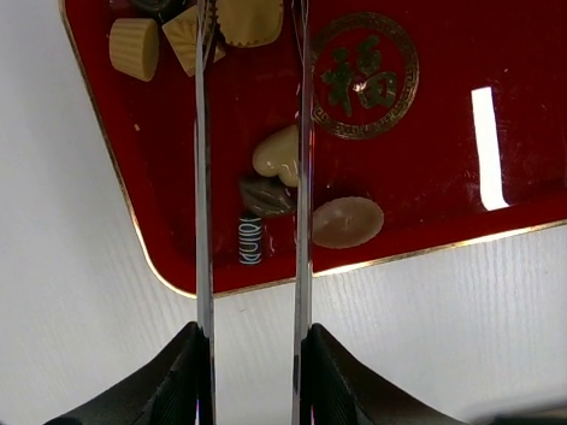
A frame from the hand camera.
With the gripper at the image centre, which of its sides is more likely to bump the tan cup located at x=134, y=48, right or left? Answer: left
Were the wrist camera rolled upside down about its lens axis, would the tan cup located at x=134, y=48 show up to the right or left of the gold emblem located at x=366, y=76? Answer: right
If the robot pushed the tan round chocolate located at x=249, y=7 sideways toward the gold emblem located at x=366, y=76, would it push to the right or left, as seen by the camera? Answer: right
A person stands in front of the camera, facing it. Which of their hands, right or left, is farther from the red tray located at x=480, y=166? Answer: right
